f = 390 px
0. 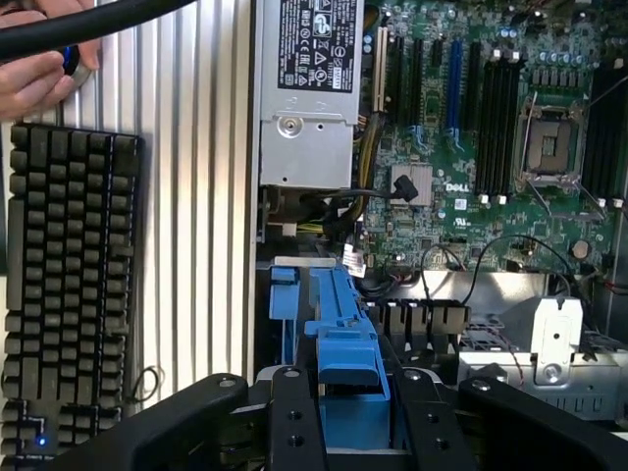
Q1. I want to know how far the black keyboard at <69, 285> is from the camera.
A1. I'd estimate 0.39 metres.

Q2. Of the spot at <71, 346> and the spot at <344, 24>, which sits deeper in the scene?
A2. That would be the spot at <71, 346>.

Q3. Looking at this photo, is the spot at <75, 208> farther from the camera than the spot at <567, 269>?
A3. no

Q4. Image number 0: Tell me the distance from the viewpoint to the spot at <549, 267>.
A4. The spot at <549, 267> sits about 0.44 metres away.

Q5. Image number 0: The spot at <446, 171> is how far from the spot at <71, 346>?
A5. Best guess: 0.44 metres.

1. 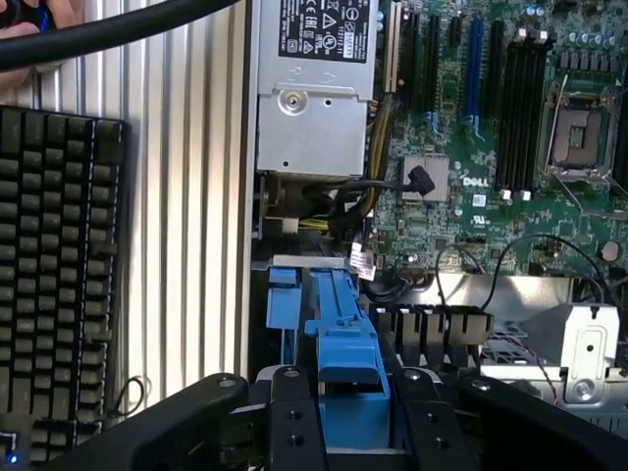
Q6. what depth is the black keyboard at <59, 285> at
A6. Depth: 0.36 metres.

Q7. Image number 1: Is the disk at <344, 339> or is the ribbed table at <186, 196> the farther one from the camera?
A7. The ribbed table is further away.

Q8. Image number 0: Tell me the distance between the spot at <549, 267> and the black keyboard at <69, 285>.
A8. 0.53 metres

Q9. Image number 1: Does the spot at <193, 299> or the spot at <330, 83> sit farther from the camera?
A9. I'd go with the spot at <193, 299>.

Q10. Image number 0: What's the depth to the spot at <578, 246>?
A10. I'd estimate 0.44 metres.

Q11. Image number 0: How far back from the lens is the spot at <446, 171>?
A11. Maybe 0.42 metres.

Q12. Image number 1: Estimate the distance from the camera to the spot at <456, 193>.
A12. 0.39 metres or so.

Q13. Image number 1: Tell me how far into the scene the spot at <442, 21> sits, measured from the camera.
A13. The camera is 0.36 metres from the spot at <442, 21>.

